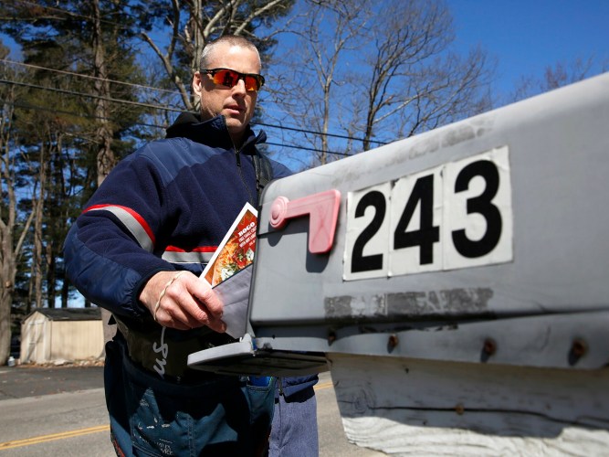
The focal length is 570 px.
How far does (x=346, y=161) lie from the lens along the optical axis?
1263mm

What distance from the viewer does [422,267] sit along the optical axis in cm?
102

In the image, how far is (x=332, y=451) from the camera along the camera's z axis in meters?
5.56

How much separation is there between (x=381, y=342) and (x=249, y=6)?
17376 millimetres

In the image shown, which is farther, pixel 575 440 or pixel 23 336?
pixel 23 336

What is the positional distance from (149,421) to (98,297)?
0.44m

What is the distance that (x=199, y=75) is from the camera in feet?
7.37

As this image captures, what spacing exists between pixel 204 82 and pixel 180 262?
0.75m

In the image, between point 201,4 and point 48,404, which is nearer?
point 48,404

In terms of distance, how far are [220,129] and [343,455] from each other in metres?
4.22

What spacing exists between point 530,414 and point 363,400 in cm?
36

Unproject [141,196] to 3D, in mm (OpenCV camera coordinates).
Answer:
(-518, -100, 1820)

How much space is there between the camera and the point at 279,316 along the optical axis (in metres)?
1.25

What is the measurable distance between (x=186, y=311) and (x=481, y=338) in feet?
2.46

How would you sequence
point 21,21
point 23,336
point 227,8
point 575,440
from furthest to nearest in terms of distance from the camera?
point 23,336 → point 21,21 → point 227,8 → point 575,440

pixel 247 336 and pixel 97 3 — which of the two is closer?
pixel 247 336

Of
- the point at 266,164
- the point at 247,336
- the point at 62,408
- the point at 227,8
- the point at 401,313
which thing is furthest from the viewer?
the point at 227,8

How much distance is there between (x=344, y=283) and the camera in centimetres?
114

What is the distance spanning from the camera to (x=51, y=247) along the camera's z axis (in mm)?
32207

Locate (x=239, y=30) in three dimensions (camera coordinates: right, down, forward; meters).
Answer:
(-1.79, -5.48, 15.78)

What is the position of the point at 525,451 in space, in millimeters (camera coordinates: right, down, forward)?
(353, 355, 902)

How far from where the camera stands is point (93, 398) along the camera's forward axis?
10.4 metres

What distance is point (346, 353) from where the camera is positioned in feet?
3.68
